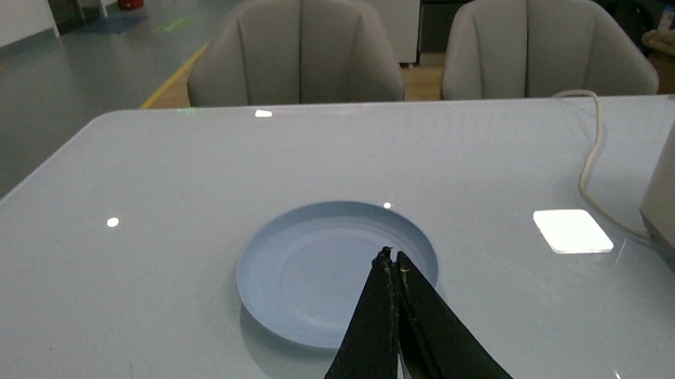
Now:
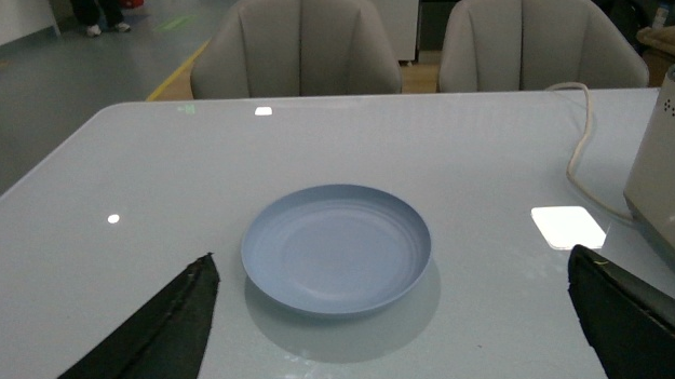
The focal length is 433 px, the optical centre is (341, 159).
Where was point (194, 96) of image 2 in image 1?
[192, 103]
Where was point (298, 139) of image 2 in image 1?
[298, 150]
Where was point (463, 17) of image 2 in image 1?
[467, 22]
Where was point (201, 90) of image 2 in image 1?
[198, 96]
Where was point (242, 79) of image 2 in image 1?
[240, 85]
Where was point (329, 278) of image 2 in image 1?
[330, 304]
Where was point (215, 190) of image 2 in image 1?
[210, 206]
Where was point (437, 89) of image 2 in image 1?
[441, 95]
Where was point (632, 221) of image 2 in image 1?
[649, 241]
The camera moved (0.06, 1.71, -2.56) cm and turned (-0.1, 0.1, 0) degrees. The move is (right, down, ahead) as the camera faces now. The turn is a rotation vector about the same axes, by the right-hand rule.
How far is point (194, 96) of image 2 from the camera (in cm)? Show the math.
In image 1: (192, 103)
Lens distortion: small
With the camera's turn undone = (192, 103) rotated by (0.1, -0.1, 0) degrees = (191, 102)
Parallax in y = 102 - 96 = 6 px, too small to triangulate
Estimated depth: about 97.6 cm
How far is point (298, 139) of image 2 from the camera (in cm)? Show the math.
In image 1: (298, 150)
Lens distortion: small
With the camera's turn undone = (298, 150) rotated by (0.1, -0.1, 0) degrees = (297, 149)
Parallax in y = 149 - 139 = 10 px
Pixels from centre = 149 - 159 = -10 px
Depth = (focal length * move down - pixels from centre * move ahead) / parallax = (433 * 1.71 - (-10) * (-2.56)) / 10 = (740.43 - 25.6) / 10 = 714.83 / 10 = 71.5 cm
